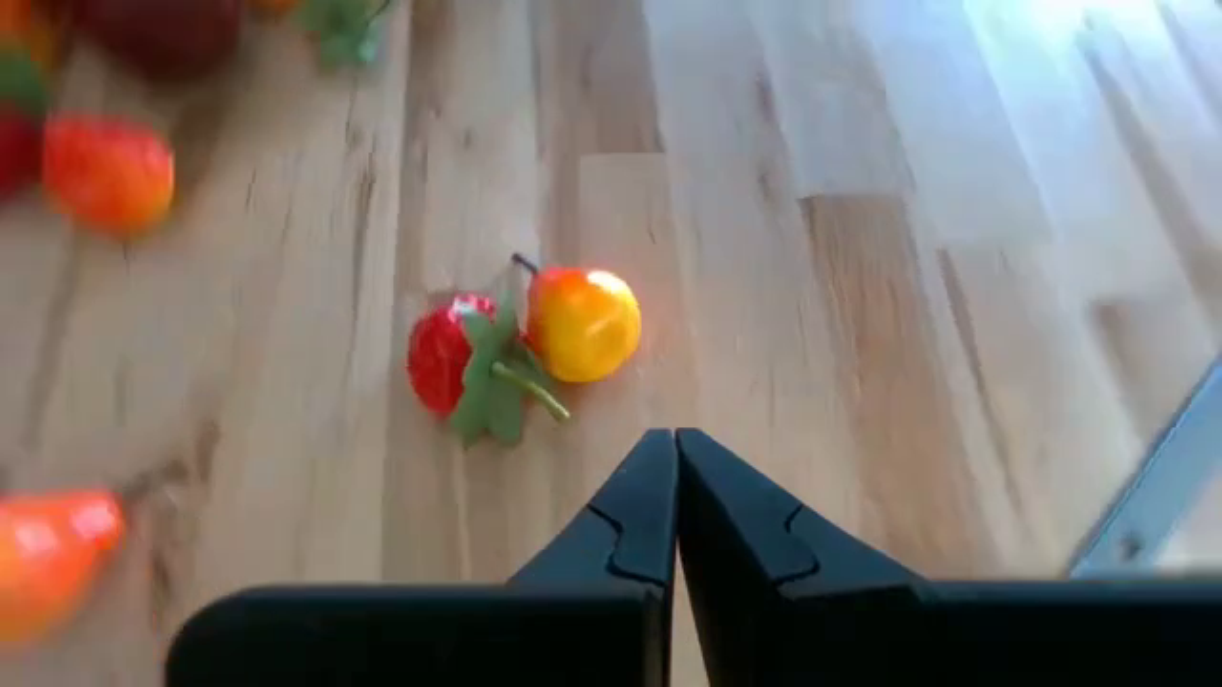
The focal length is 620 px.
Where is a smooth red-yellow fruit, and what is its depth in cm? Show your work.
Location: (583, 317)
Edge pixels: (527, 325), (640, 325)
Size in the image = 640 - 527 = 113 px
True size ≈ 3.0 cm
Distance = focal length * true size / size in the image = 620 * 3.0 / 113 = 16.5 cm
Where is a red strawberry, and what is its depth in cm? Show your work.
Location: (20, 126)
Edge pixels: (21, 113), (21, 189)
Size in the image = 189 - 113 = 76 px
True size ≈ 2.2 cm
Distance = focal length * true size / size in the image = 620 * 2.2 / 76 = 17.9 cm
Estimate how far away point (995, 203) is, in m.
0.217
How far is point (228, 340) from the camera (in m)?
0.173
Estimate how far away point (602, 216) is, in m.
0.201
